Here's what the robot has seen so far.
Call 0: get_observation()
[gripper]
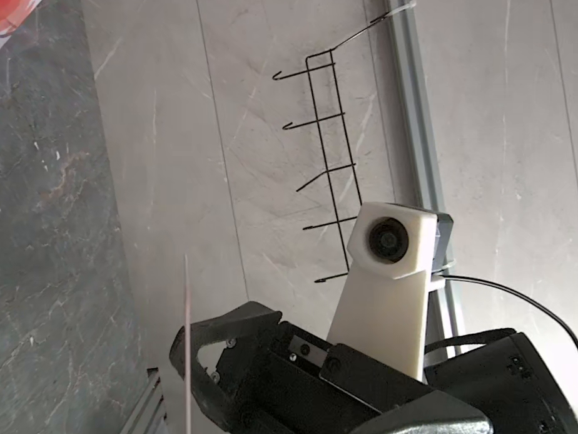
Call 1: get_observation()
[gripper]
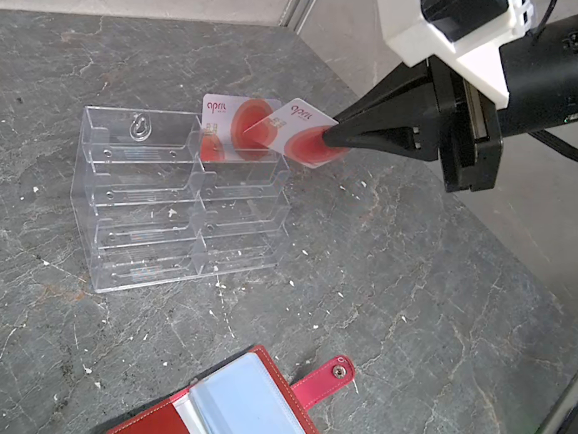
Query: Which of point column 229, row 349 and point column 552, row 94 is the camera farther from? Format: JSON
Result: {"value": "point column 229, row 349"}
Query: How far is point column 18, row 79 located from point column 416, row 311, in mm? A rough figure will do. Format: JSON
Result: {"value_mm": 513}
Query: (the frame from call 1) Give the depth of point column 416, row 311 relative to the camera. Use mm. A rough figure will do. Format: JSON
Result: {"value_mm": 520}
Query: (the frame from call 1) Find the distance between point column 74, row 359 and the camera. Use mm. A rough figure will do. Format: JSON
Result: {"value_mm": 279}
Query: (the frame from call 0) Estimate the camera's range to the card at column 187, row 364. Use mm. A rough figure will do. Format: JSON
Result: {"value_mm": 174}
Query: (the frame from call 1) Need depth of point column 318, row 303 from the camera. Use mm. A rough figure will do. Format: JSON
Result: {"value_mm": 445}
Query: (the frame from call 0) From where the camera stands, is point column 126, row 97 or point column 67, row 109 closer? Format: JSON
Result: {"value": "point column 67, row 109"}
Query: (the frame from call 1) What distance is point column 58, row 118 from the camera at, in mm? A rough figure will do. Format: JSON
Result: {"value_mm": 418}
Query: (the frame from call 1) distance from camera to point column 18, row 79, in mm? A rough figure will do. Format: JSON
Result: {"value_mm": 423}
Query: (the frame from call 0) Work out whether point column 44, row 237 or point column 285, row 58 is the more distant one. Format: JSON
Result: {"value": "point column 285, row 58"}
